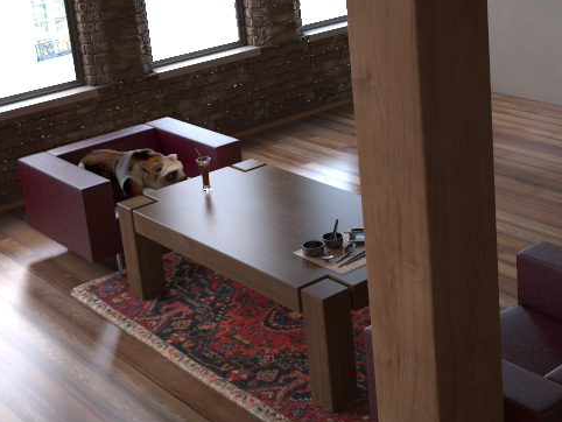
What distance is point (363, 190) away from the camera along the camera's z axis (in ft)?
10.3

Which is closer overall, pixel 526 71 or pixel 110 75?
pixel 110 75

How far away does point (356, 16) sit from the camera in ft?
9.60

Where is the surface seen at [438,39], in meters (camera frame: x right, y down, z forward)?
(0.44, -0.47, 2.80)

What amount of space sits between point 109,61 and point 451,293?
16.4 ft

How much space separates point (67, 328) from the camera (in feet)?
18.3

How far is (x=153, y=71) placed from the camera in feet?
25.9

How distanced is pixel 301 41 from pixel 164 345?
13.2ft

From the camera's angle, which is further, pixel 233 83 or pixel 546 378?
pixel 233 83

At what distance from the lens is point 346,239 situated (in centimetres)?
487

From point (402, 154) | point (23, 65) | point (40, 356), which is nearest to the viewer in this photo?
point (402, 154)

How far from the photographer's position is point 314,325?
443cm

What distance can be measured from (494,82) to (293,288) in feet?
16.4

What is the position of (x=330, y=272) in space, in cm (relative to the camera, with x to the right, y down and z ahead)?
(22, 27, 457)

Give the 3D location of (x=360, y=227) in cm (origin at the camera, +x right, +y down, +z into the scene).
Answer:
(39, 8, 498)

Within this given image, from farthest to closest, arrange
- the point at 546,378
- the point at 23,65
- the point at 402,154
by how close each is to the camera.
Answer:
the point at 23,65 → the point at 546,378 → the point at 402,154

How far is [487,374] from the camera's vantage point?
3.28 m

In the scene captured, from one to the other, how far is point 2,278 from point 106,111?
1.82 meters

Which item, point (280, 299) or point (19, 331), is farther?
point (19, 331)

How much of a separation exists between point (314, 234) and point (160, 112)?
3.27m

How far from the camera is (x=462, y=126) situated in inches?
116

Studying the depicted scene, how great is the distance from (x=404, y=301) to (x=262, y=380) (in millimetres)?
1806

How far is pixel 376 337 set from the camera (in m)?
3.32
